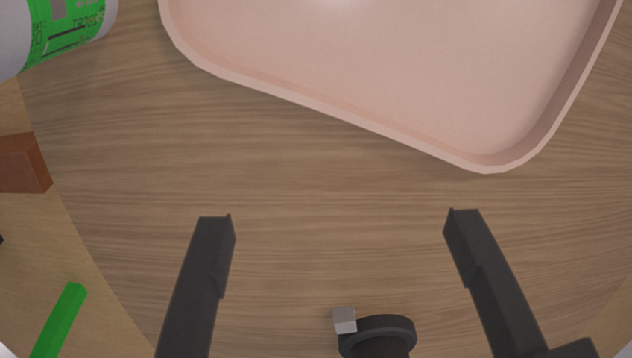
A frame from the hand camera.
- depth of the block at pixel (344, 319) (inches): 12
- measured depth of the spot at (378, 42) (inches): 7
- measured depth of the bottle at pixel (48, 30) (inches): 4
- the spot at (78, 132) range from camera (inches): 8
- measured depth of the spot at (7, 217) (inches): 51
- distance to the spot at (178, 208) minus distance to the spot at (97, 54) (inches): 3
- range to the spot at (617, 42) (inches): 6
